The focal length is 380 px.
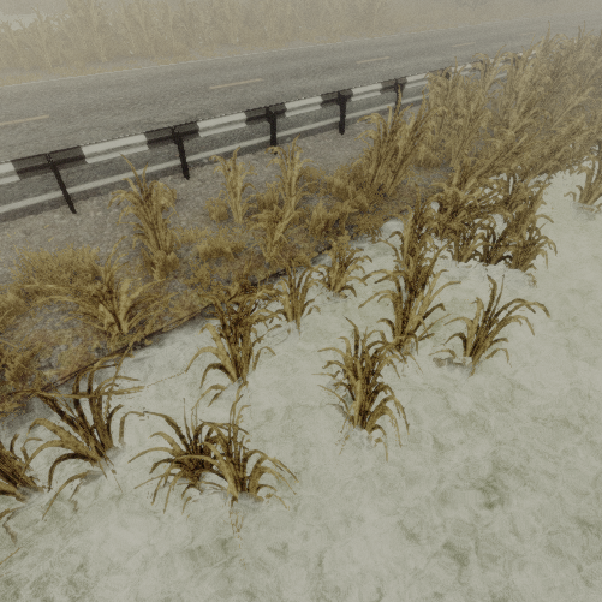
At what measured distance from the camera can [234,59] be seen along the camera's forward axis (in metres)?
13.6

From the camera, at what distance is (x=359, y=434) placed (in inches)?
164

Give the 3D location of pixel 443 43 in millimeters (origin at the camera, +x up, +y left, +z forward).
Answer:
(11555, -6431, 16338)

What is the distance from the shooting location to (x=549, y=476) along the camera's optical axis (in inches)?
166

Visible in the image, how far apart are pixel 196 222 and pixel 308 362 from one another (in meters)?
2.97

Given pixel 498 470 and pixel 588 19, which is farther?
pixel 588 19

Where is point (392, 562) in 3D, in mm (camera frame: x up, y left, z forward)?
(-2446, -869, 3698)

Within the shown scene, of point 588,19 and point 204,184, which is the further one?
point 588,19

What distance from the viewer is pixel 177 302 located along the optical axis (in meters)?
5.18

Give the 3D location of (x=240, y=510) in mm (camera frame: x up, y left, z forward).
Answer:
(-1910, 540, 3677)

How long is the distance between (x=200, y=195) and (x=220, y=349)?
159 inches

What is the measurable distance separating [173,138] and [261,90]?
16.3 ft

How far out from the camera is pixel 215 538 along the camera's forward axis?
3871 mm

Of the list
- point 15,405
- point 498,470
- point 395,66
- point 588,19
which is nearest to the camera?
point 15,405

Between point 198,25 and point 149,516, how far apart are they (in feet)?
59.2

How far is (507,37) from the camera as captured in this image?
17840 millimetres

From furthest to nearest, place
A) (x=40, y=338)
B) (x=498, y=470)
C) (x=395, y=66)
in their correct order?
(x=395, y=66) → (x=40, y=338) → (x=498, y=470)

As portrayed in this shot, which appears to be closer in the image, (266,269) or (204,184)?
(266,269)

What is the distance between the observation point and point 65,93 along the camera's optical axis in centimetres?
1026

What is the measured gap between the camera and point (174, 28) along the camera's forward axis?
15249 millimetres

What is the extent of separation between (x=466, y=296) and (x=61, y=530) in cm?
603

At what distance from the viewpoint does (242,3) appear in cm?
2248

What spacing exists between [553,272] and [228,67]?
457 inches
